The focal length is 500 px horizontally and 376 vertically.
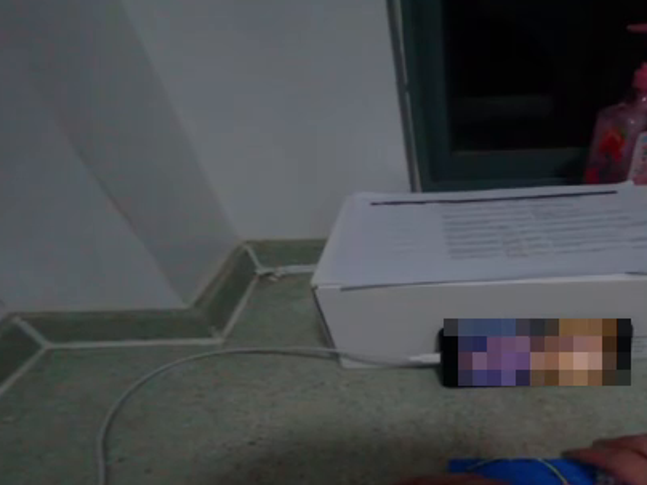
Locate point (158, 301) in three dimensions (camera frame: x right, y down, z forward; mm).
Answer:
(-161, 82, 556)

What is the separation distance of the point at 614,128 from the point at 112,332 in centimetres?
59.8

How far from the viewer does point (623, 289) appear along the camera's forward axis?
0.35 m

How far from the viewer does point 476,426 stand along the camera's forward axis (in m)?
0.35

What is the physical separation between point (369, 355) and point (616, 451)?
22.5cm

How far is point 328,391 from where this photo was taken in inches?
17.10

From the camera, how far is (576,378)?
355 mm

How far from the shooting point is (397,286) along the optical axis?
0.39 meters

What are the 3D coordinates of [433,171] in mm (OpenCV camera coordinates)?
(145, -123, 695)

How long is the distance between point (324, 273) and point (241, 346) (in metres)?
0.19

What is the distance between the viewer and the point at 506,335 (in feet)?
1.22

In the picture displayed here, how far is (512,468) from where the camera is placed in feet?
0.98

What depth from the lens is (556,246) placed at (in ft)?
1.32

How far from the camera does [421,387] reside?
0.41 m

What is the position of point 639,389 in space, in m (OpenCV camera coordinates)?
(0.263, 0.156, 0.352)

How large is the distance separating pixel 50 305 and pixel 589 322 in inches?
20.46
